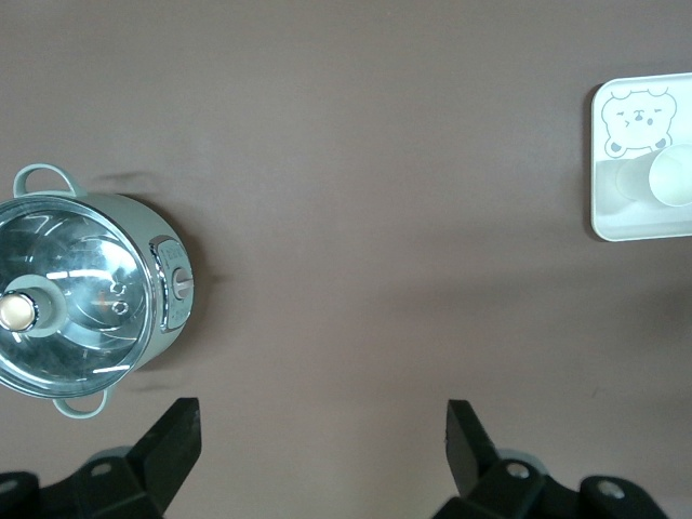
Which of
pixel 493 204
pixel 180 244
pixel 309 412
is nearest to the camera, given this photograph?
pixel 180 244

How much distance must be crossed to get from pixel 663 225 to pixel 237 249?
0.613 meters

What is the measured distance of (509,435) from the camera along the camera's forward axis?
0.643m

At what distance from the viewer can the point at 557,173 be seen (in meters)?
0.591

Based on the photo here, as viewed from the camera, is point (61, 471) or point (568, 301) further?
point (61, 471)

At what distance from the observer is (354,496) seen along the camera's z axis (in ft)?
2.160

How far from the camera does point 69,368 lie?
0.533 m

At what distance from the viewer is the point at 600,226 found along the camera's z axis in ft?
1.950

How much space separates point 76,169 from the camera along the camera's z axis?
0.592 metres

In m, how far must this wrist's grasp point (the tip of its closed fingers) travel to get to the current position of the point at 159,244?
0.425

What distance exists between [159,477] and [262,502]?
630mm

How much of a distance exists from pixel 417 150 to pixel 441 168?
41 mm

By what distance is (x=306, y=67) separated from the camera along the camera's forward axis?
57.2 cm

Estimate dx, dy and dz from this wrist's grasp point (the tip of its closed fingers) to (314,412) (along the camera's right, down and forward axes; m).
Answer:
(-0.044, 0.165, 0.476)

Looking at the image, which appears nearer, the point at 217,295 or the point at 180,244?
the point at 180,244

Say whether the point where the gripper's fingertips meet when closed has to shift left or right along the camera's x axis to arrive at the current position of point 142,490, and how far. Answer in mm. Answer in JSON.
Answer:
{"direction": "left", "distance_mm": 43}

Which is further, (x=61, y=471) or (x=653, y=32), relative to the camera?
(x=61, y=471)

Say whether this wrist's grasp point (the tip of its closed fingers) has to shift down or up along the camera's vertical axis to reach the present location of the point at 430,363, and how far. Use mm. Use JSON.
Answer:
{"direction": "down", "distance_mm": 87}

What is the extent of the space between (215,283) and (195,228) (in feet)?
0.279

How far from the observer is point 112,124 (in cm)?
58.3

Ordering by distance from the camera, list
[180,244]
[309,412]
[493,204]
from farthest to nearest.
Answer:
[309,412] > [493,204] > [180,244]

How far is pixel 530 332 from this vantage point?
2.040 ft

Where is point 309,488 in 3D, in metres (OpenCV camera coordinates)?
(-0.063, 0.353, 0.657)

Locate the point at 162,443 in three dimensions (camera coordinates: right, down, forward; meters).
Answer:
(-0.055, 0.053, 0.123)

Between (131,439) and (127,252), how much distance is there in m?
0.336

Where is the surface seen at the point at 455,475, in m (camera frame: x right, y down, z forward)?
(0.035, 0.069, 0.136)

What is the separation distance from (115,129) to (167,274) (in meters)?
0.240
